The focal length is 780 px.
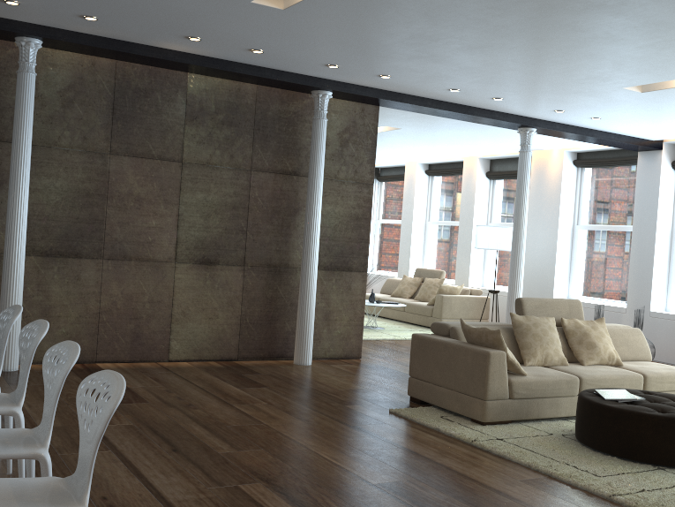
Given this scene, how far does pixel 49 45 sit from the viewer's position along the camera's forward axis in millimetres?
6950

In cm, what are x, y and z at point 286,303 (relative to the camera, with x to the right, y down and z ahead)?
(-55, 54, 846)

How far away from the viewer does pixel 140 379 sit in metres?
6.86

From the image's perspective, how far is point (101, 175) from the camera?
7397 millimetres

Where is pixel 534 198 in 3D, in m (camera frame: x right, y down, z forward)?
(3.22, -0.90, 12.85)

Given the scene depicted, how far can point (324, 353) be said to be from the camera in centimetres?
874

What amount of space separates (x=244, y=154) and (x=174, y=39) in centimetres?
161

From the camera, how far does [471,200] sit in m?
14.2

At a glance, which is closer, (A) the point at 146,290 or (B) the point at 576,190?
(A) the point at 146,290

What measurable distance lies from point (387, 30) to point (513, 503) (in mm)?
3639

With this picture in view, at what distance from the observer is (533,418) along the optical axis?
6193 millimetres

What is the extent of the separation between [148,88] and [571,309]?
15.0ft

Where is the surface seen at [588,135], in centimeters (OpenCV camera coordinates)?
(321, -151, 1006)

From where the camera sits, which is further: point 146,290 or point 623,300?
point 623,300

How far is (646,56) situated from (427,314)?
698cm

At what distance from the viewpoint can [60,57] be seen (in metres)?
7.15

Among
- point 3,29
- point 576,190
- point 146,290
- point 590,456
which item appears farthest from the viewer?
point 576,190

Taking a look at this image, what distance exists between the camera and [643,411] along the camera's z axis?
5234 millimetres

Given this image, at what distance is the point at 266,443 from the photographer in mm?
5048

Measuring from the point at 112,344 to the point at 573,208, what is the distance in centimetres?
792

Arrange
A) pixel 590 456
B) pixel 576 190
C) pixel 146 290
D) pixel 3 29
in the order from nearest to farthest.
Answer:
pixel 590 456
pixel 3 29
pixel 146 290
pixel 576 190

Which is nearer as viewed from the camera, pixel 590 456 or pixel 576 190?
pixel 590 456

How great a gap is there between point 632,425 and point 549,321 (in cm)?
186
